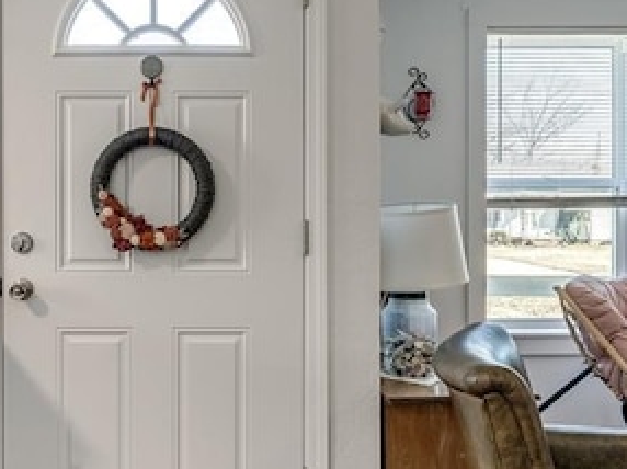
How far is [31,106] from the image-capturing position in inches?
85.8

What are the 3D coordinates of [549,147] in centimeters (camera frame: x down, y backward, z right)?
(-43, -394, 113)

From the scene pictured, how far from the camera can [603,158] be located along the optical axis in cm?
398

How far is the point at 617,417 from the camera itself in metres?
3.99

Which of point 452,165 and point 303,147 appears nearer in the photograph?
point 303,147

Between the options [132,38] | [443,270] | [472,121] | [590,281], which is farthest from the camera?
[472,121]

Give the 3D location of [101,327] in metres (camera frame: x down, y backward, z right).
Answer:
(0.29, -2.23, -0.65)

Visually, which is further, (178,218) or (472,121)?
(472,121)

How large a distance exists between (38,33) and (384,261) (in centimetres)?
135

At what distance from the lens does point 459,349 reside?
77.9 inches

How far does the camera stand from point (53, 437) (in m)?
2.19

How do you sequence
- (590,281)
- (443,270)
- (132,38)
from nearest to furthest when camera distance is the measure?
(132,38), (443,270), (590,281)

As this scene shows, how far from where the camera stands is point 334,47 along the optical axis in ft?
7.65

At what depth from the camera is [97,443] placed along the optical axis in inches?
87.5

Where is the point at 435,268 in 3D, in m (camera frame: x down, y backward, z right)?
(0.11, -2.63, 0.39)

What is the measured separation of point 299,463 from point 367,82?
120 cm

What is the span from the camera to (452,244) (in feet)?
8.83

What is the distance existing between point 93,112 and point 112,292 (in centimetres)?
56

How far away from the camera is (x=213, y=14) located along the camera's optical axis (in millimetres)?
2289

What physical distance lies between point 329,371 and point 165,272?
0.59 m

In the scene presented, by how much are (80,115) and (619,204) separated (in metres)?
2.83

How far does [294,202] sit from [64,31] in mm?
887

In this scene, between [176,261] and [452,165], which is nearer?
[176,261]
